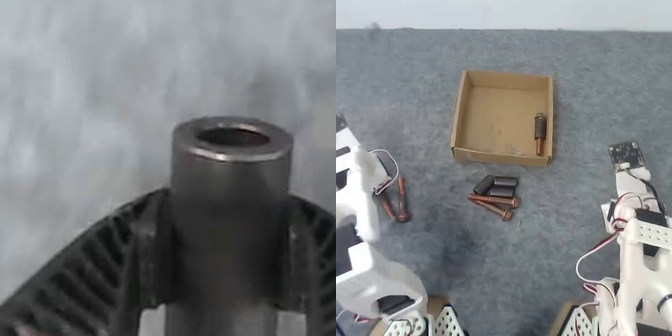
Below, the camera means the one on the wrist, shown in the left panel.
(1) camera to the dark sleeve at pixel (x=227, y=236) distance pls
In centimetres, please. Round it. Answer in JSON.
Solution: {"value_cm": 11}
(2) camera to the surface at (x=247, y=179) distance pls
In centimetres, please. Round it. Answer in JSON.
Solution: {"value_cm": 11}
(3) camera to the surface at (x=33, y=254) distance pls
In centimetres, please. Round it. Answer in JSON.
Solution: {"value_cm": 13}
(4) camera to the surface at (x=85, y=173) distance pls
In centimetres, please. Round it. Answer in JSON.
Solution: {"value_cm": 13}
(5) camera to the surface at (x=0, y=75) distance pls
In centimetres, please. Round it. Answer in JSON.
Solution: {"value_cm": 13}
